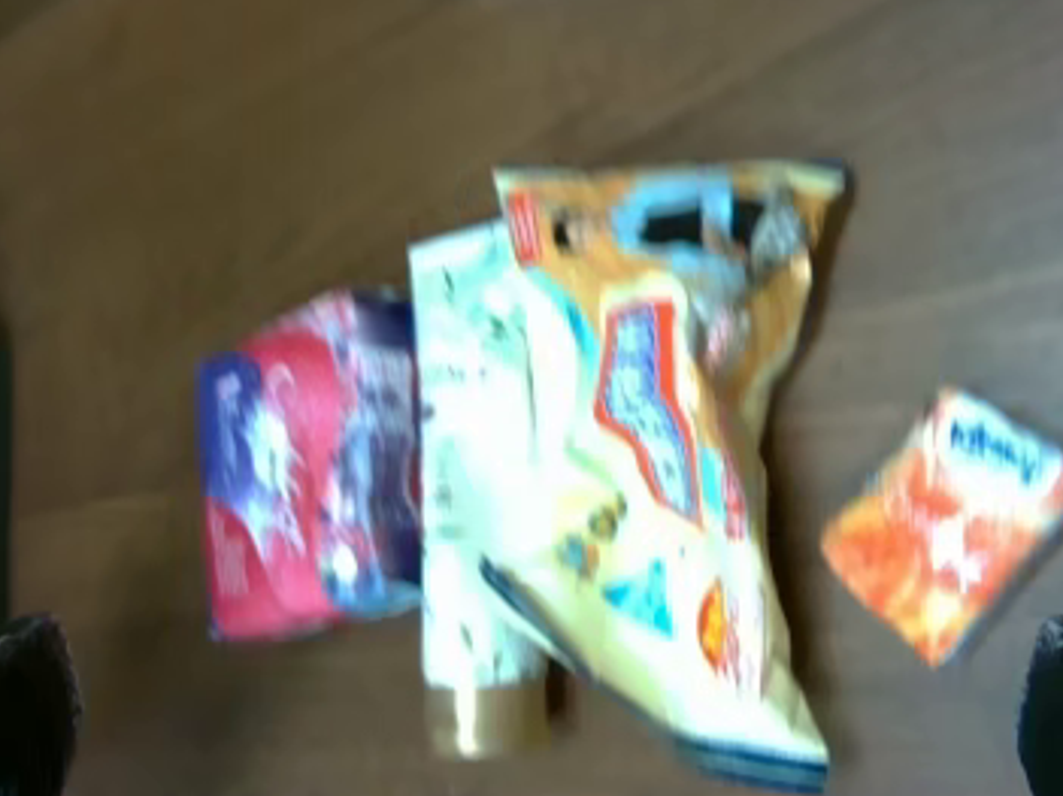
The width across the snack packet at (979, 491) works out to 4.9 centimetres.
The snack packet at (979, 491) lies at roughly 29.6 centimetres from the camera.
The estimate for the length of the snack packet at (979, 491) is 7.3 centimetres.
